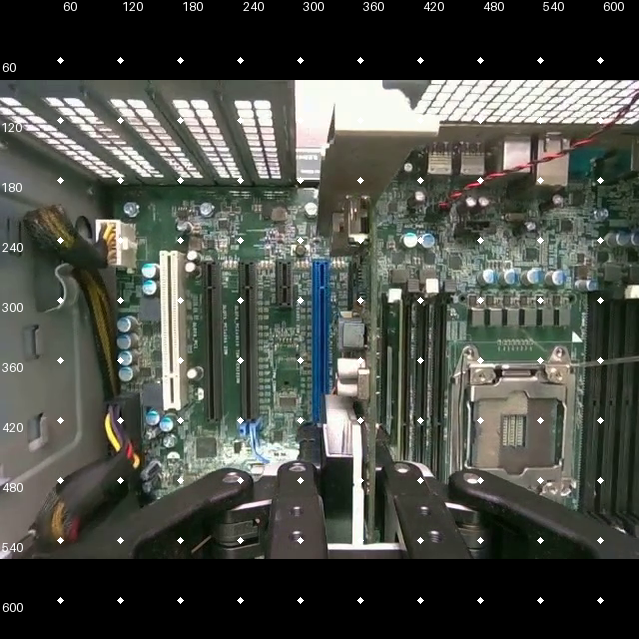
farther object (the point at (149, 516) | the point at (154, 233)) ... The point at (154, 233).
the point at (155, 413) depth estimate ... 21.8 centimeters.
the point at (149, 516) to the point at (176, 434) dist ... 14.9 centimeters.
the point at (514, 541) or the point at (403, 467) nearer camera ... The point at (514, 541).
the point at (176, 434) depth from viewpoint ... 22.5 centimeters.
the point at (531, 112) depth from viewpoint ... 17.8 centimeters.
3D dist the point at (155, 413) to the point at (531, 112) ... 24.2 centimeters.
